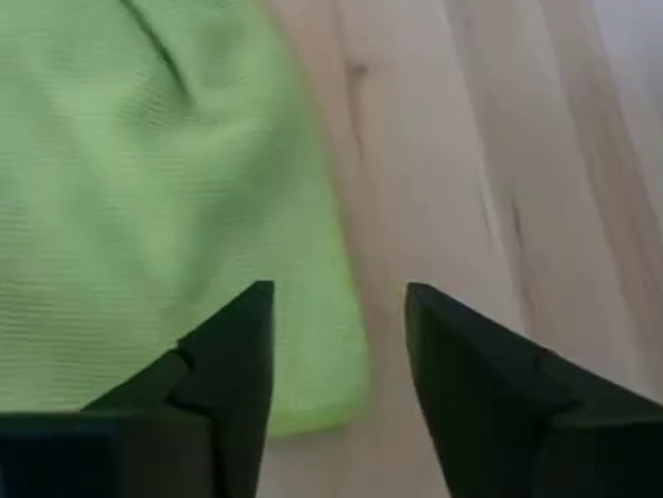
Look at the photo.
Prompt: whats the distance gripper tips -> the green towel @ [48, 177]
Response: approximately 9.0 cm

